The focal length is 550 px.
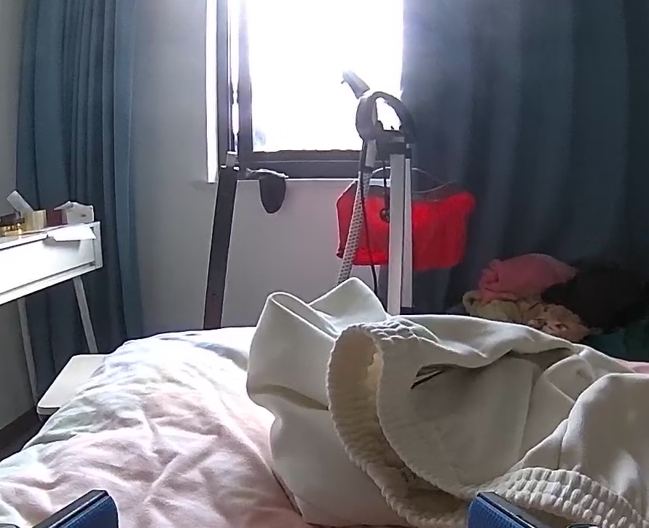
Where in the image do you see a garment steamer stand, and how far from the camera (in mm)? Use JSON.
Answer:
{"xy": [401, 222], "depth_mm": 1227}

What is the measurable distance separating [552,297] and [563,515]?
1.24m

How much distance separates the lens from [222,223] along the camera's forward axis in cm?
111.3

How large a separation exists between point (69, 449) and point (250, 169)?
154.3 cm

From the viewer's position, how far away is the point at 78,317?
1.78 metres

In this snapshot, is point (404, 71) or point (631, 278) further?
point (404, 71)

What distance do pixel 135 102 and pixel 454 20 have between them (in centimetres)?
112.2

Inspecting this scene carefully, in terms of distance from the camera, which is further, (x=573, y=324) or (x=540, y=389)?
(x=573, y=324)

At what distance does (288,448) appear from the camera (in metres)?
0.43

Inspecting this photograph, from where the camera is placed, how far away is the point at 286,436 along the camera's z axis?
43.8cm

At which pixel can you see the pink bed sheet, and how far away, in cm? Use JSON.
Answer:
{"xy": [173, 442], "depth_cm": 46.3}

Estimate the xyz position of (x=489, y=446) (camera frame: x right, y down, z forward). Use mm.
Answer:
(134, 140, 402)

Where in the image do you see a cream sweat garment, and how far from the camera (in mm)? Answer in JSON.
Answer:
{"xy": [479, 413], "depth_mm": 425}

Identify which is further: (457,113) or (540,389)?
(457,113)

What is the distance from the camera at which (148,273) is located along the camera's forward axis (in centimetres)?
192.2

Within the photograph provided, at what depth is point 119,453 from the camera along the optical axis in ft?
1.44

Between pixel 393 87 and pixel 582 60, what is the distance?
2.122 ft

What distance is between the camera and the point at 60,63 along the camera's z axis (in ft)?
5.71

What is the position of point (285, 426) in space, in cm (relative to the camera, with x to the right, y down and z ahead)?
(-3.3, 13.6, 44.5)

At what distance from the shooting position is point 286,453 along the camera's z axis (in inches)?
16.87
